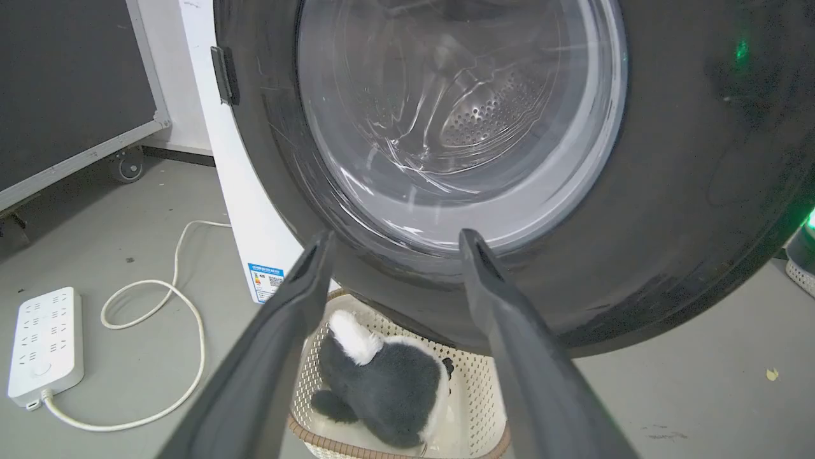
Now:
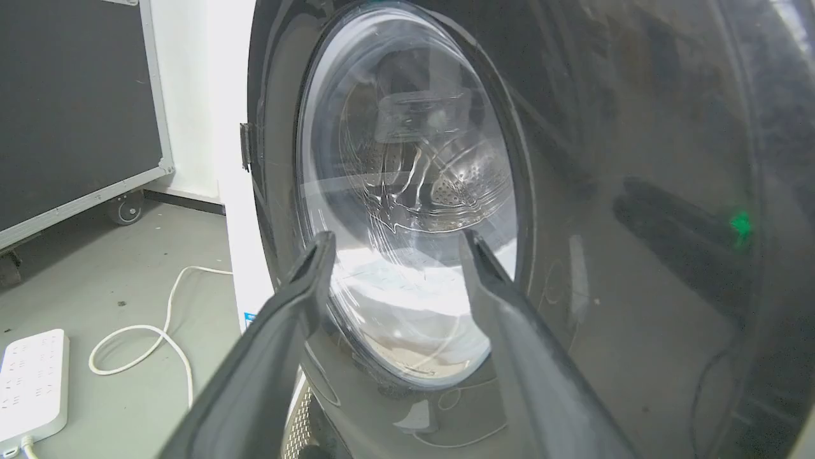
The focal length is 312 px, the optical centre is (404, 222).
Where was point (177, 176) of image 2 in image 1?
[175, 129]
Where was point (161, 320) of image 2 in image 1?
[169, 274]
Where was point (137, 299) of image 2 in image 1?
[145, 255]
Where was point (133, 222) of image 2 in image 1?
[136, 180]
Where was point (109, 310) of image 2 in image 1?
[118, 267]
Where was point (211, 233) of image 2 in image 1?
[213, 187]
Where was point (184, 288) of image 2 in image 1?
[190, 242]
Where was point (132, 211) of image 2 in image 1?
[133, 169]
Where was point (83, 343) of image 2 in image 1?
[94, 299]
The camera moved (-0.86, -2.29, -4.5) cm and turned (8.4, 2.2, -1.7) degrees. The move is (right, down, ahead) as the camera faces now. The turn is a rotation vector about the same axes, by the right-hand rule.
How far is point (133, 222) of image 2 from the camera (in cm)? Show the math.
Same point in image 1: (136, 180)
Lens distortion: too large to triangulate
Depth ≈ 104.5 cm
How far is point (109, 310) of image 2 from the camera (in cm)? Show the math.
Same point in image 1: (118, 267)
Lens distortion: too large to triangulate
Depth ≈ 70.9 cm
